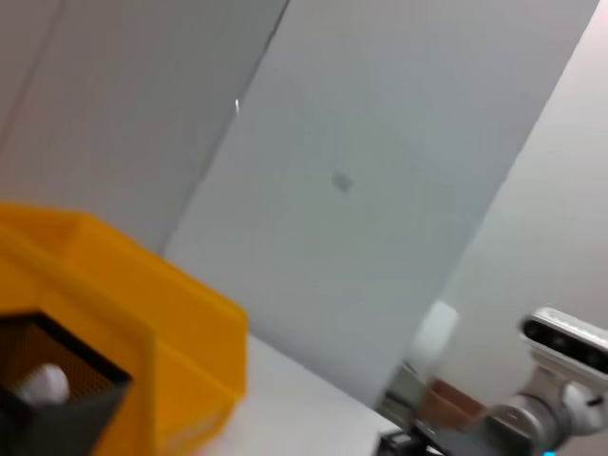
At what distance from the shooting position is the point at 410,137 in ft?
2.773

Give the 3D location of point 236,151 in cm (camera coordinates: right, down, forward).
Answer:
(-9.4, -12.3, 89.3)

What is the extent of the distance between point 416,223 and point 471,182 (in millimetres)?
96

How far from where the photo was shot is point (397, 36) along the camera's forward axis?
849 mm

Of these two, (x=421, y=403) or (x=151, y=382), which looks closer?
(x=151, y=382)

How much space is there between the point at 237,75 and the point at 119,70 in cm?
27.0

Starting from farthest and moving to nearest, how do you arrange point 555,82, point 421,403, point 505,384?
1. point 505,384
2. point 421,403
3. point 555,82

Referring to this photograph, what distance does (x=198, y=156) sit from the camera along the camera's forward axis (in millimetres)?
857

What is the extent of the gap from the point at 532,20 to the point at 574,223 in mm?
2132

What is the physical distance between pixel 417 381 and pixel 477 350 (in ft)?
1.189

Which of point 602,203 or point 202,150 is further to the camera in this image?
point 602,203

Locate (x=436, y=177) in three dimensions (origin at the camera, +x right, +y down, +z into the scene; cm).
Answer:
(20.2, -7.8, 83.9)

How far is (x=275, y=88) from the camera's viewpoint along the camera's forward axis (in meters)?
0.881

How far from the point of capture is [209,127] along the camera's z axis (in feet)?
2.768

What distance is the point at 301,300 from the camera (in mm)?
877

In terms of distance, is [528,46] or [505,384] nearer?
[528,46]

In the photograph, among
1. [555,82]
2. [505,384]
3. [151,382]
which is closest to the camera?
[151,382]

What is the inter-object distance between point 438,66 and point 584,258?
87.21 inches

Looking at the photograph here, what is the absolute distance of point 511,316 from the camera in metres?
2.774

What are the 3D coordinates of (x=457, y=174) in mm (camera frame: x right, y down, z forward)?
(230, -81, 834)

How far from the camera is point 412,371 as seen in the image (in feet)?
8.955

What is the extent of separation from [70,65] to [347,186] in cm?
43.8

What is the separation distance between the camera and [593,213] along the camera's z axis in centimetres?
268.7
